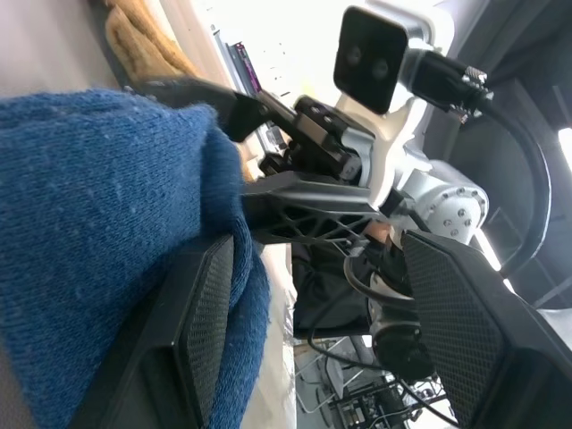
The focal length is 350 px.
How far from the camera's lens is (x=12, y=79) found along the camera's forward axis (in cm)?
9.9

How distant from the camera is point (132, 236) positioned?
0.07 metres

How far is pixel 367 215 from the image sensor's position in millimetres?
152

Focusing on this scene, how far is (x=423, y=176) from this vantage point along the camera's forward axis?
0.734 feet

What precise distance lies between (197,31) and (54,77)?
1.620 feet

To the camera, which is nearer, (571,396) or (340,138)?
(571,396)

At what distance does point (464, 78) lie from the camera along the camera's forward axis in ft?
0.45

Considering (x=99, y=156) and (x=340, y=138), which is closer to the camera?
(x=99, y=156)

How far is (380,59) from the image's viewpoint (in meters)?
0.15

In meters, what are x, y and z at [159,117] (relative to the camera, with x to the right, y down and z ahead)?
(-0.026, -0.020, 0.071)

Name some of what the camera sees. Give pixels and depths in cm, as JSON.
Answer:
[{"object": "blue sock", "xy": [88, 223], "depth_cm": 6.1}]

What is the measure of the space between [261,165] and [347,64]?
0.07 m

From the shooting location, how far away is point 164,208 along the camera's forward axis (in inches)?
3.04

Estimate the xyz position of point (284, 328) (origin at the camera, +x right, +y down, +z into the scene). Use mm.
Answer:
(-1, 89, 279)

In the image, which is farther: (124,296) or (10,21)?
(10,21)

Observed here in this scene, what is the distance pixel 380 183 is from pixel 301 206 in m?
0.07

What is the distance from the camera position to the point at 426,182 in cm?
22.5

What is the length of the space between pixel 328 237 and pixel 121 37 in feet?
0.44
